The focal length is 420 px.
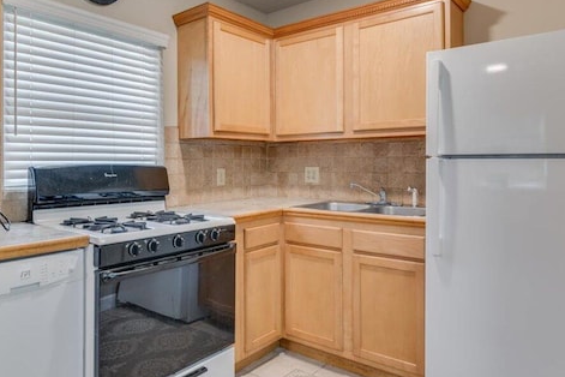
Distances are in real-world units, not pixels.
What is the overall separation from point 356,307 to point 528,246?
3.25 ft

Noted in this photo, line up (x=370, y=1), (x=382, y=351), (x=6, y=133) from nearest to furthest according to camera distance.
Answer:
(x=6, y=133) < (x=382, y=351) < (x=370, y=1)

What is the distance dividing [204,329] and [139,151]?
1158mm

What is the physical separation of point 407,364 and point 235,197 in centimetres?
162

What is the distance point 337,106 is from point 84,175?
1.60m

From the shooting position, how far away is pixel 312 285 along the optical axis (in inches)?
102

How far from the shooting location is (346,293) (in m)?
2.45

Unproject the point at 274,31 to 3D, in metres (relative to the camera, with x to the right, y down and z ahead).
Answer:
(-0.06, -1.15, 3.05)

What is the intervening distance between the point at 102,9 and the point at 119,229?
1.35m

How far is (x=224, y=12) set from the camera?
8.73ft

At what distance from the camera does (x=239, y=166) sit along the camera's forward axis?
3.27m

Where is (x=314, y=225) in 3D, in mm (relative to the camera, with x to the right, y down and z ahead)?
(189, 215, 2554)

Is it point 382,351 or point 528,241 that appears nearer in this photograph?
point 528,241

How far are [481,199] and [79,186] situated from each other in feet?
6.26

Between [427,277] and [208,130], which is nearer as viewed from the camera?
[427,277]

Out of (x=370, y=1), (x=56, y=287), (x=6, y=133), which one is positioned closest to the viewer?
(x=56, y=287)

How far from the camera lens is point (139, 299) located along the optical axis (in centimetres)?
178

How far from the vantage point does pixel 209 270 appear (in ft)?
6.91

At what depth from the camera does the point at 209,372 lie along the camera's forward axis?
83.9 inches

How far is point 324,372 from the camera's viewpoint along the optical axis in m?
2.55

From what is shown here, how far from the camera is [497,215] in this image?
1773 mm

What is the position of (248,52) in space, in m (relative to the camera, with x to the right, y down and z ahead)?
(-0.24, -0.95, 2.90)

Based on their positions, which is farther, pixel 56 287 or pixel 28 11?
pixel 28 11
